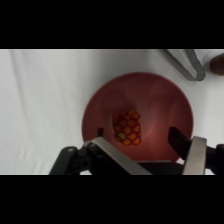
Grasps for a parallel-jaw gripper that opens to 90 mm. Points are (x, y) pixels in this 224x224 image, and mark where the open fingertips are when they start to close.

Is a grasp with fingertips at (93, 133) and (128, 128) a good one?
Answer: No

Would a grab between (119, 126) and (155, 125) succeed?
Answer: No

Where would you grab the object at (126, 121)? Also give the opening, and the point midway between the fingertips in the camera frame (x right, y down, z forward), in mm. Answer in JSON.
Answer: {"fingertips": [[107, 125], [143, 122]], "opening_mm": 68, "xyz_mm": [24, 20, 227]}

